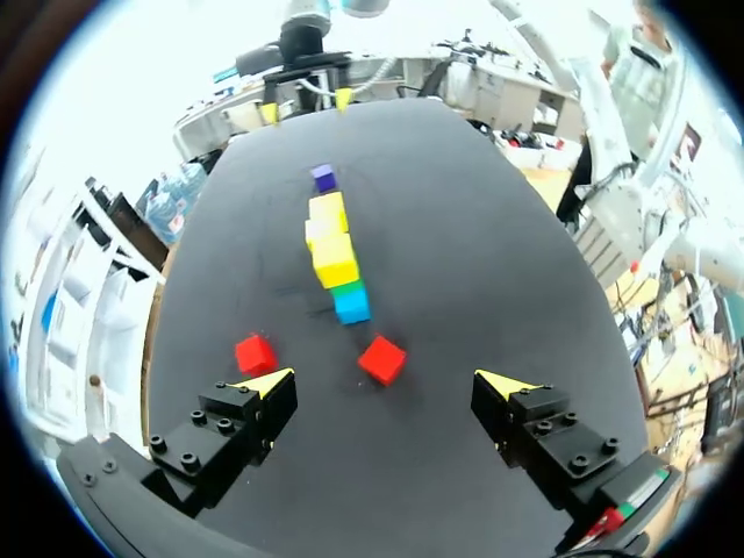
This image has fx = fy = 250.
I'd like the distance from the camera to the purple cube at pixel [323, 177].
353 mm
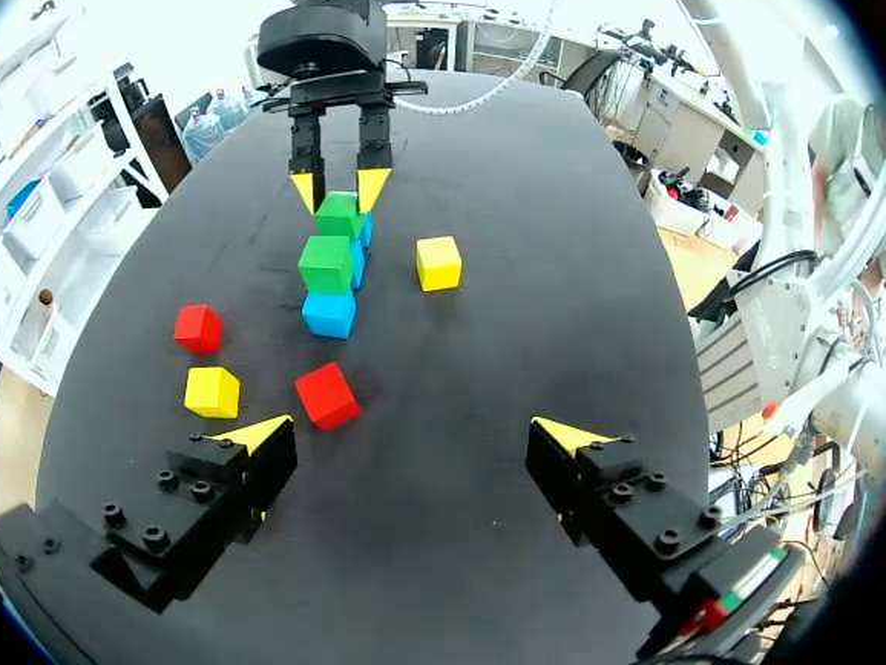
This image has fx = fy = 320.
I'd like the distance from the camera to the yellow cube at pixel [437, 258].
246 mm
